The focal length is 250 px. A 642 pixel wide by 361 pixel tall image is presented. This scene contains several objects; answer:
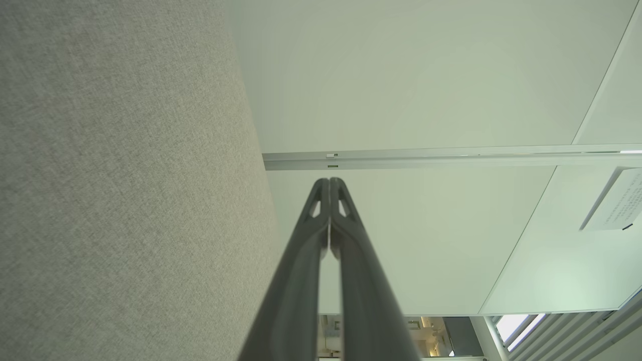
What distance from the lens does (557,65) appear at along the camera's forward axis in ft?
1.957

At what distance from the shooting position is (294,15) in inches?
22.94

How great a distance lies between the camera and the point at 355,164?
0.768 m

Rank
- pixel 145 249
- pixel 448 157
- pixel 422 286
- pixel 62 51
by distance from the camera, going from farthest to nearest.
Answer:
pixel 422 286 → pixel 448 157 → pixel 145 249 → pixel 62 51

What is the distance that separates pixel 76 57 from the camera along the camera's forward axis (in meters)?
0.133

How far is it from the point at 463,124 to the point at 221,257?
2.268 ft

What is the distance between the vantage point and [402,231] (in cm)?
89.2

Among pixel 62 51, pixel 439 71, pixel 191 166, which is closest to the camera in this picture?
pixel 62 51

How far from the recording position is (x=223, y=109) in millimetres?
308

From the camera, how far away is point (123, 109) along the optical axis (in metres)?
0.164

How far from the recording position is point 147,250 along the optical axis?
181mm

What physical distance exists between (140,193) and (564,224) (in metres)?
1.192

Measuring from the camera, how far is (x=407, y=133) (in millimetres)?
712

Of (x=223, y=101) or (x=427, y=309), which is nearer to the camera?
(x=223, y=101)

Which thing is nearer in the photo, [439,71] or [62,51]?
[62,51]

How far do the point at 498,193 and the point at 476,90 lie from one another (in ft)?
1.204

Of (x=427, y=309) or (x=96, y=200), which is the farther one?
(x=427, y=309)

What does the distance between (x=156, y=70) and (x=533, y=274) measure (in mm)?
1359

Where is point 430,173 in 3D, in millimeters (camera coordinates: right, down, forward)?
(335, 12, 765)

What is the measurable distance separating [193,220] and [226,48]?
9.20 inches

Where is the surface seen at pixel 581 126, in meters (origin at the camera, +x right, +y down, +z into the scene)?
(0.732, -0.120, 0.668)

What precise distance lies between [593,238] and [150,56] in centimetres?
135.0

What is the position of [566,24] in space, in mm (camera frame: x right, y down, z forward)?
(579, -344, 555)
